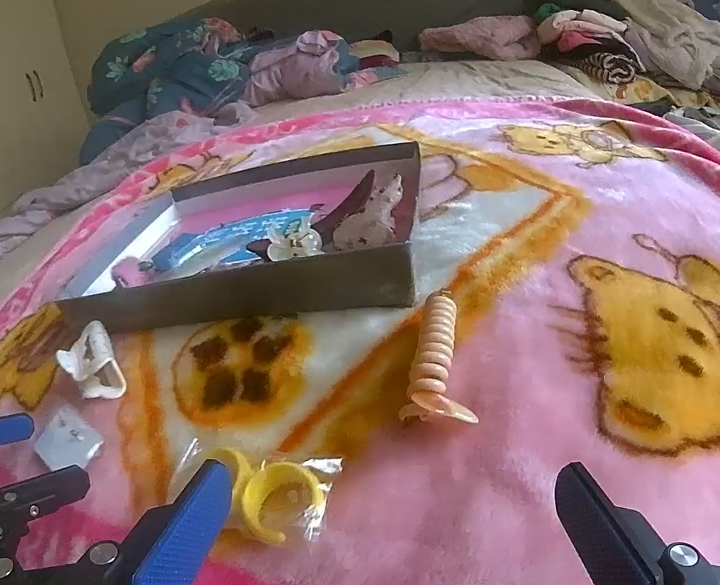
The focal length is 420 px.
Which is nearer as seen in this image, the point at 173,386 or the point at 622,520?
the point at 622,520

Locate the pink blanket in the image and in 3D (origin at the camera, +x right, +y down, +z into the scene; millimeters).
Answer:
(533, 518), at (65, 83, 129)

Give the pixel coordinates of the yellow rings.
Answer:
(272, 498)

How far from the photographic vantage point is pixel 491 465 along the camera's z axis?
0.504 ft

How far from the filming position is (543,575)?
11.1 centimetres

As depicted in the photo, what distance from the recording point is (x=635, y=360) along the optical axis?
0.576 feet

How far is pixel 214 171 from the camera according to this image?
0.627m

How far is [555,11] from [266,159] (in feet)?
4.836

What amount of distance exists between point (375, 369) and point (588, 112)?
0.625m

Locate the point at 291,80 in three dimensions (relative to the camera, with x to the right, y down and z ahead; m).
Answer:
(-0.235, -0.709, 1.246)

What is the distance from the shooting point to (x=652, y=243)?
25.6 cm

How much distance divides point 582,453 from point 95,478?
10.09 inches

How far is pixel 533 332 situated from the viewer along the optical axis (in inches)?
8.07

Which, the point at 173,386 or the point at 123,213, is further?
the point at 123,213

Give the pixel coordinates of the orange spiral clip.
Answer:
(434, 359)

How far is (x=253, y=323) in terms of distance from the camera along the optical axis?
26.3cm

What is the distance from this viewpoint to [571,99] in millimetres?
629

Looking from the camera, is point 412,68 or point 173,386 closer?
point 173,386

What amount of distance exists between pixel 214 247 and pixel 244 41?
155.5 cm

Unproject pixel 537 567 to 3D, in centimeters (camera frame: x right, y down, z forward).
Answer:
(6.2, 9.6, 11.4)
